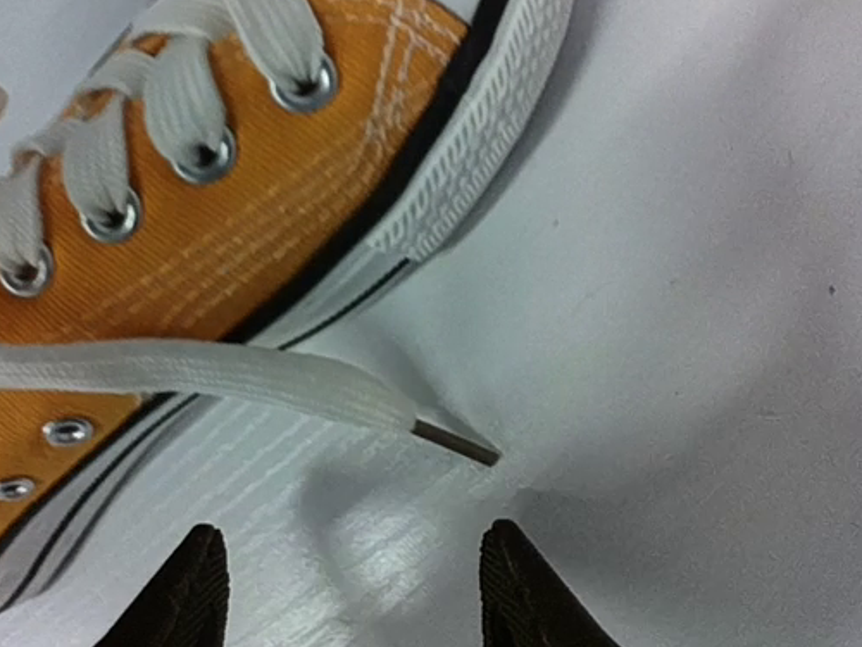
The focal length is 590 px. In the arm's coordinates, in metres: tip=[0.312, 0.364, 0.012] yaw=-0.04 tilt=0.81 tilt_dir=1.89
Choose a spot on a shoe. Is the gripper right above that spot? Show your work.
Shoe: at (292, 130)
Where the gripper would land: (390, 531)
Error right in the picture ≈ 0.001 m
Error up in the picture ≈ 0.062 m
Picture right, in the arm's axes = (cos(yaw), sin(yaw)) = (cos(-0.04), sin(-0.04)) = (0.999, -0.040)
Picture up, in the arm's axes = (-sin(yaw), cos(yaw)) = (0.040, 0.999)
Move = error right × picture right + error up × picture up = 0.001 × (0.999, -0.040) + 0.062 × (0.040, 0.999) = (0.003, 0.062) m
Goal = tip + move = (0.312, 0.364) + (0.003, 0.062) = (0.315, 0.426) m
Distance to move = √(0.003² + 0.062²) = 0.062 m
Lined up (within 0.02 m)? 0.062 ≥ 0.02, so no
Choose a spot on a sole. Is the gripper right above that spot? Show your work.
Sole: at (449, 161)
Where the gripper would land: (390, 531)
Error right in the picture ≈ 0.020 m
Error up in the picture ≈ 0.061 m
Picture right, in the arm's axes = (cos(yaw), sin(yaw)) = (cos(-0.04), sin(-0.04)) = (0.999, -0.040)
Picture up, in the arm's axes = (-sin(yaw), cos(yaw)) = (0.040, 0.999)
Move = error right × picture right + error up × picture up = 0.020 × (0.999, -0.040) + 0.061 × (0.040, 0.999) = (0.022, 0.060) m
Goal = tip + move = (0.312, 0.364) + (0.022, 0.060) = (0.334, 0.424) m
Distance to move = √(0.022² + 0.060²) = 0.064 m
Lined up (within 0.02 m)? 0.064 ≥ 0.02, so no
